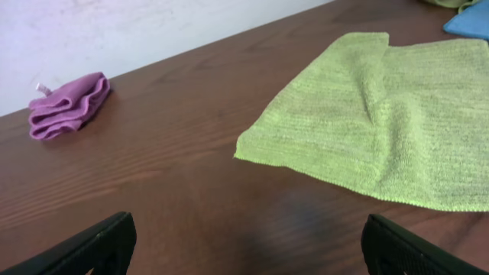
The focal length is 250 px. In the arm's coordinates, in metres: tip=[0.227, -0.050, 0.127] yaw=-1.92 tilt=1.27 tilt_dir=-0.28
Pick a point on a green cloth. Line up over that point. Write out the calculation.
Green cloth: pixel (374, 124)
Where the gripper would land: below the image
Offset right in the image ≈ 0.131 m
Offset up in the image ≈ 0.182 m
Image right, in the arm's axes = (cos(yaw), sin(yaw)) = (cos(-1.92), sin(-1.92)) = (-0.342, -0.940)
Image up, in the arm's axes = (-sin(yaw), cos(yaw)) = (0.940, -0.342)
Move = offset right * image right + offset up * image up = 0.131 * (-0.342, -0.940) + 0.182 * (0.940, -0.342) = (0.126, -0.185) m
Goal = tip + move = (0.227, -0.050) + (0.126, -0.185) = (0.353, -0.235) m
Length of the move = sqrt(0.126^2 + (-0.185)^2) = 0.224 m
Already lined up (within 0.02 m)? 0.224 >= 0.02, so no
